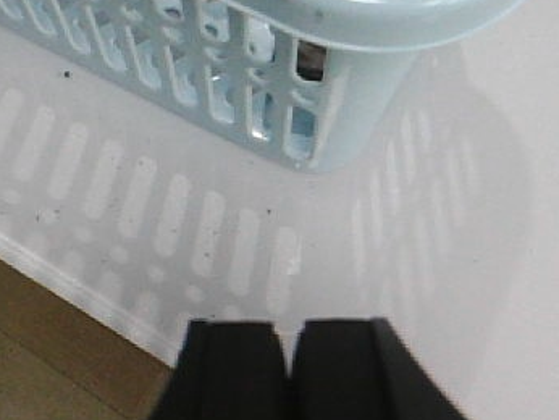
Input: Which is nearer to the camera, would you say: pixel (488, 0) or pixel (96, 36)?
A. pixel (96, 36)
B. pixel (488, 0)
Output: B.
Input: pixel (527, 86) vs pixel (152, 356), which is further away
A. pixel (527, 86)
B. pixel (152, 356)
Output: A.
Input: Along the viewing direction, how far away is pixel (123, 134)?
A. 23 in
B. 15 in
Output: B.
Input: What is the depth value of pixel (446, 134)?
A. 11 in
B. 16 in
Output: B.
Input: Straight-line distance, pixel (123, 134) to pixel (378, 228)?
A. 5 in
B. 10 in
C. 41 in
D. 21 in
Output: A.
